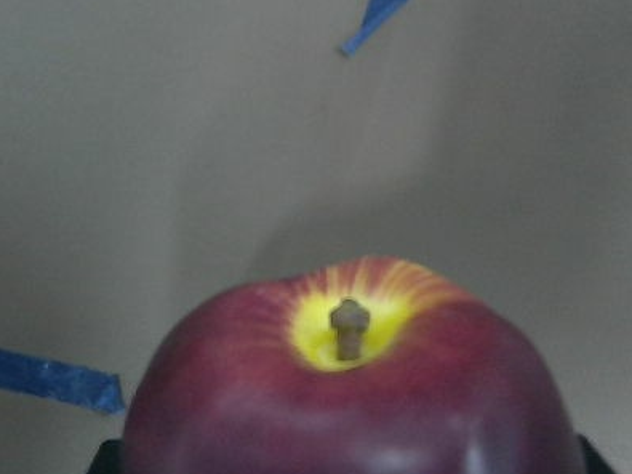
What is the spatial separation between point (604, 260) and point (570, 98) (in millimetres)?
47

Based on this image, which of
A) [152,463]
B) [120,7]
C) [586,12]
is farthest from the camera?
[586,12]

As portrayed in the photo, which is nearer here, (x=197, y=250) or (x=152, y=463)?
(x=152, y=463)

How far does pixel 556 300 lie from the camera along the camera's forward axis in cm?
21.2

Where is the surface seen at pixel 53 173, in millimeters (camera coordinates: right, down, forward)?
(-64, -15, 178)

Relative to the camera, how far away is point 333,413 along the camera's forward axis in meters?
0.139

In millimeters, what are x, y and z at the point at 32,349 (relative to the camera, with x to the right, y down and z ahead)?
(-71, 28, 186)

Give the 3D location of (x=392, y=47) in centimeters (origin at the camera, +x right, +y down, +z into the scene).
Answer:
(2.0, -4.8, 18.8)

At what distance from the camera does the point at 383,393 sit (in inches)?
5.65

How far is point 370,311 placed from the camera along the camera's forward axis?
0.171m

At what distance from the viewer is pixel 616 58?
20.1 cm

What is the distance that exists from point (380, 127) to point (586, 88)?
5.8 centimetres

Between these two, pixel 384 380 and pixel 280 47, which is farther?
pixel 280 47

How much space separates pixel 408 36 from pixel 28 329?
0.122 m

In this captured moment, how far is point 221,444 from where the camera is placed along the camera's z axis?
0.446ft

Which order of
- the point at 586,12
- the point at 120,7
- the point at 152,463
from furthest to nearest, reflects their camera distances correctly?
the point at 586,12 → the point at 120,7 → the point at 152,463

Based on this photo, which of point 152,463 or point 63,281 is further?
point 63,281

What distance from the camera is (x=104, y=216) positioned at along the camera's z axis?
0.600 ft

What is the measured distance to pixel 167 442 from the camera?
140 millimetres

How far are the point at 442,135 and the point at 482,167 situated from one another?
1.4cm

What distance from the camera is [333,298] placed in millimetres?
176

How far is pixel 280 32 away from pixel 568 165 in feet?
0.284

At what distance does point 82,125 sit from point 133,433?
0.075 metres
